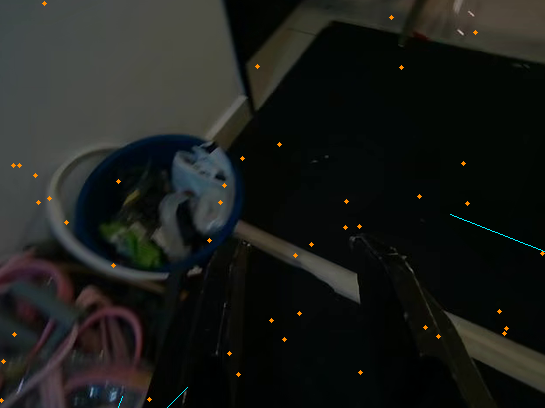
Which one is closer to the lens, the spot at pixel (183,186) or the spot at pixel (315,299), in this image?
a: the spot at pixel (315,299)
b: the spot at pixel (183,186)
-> b
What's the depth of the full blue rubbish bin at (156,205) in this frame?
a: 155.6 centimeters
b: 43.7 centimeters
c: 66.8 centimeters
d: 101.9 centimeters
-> c
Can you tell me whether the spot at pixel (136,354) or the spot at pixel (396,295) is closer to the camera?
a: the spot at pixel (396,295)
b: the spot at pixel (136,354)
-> a
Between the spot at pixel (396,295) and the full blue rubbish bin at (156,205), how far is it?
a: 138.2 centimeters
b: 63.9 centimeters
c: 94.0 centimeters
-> b
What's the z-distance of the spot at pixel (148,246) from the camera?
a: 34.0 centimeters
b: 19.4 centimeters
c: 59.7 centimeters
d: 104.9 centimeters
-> c
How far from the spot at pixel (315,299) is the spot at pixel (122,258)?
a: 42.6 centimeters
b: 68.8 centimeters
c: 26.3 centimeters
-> a
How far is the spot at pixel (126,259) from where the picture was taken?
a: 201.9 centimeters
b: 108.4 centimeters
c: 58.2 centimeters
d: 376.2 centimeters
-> c
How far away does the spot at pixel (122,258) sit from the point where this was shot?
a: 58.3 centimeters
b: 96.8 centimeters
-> a
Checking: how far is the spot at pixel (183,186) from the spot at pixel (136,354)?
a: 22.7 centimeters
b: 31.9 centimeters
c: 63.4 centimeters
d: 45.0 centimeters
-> b
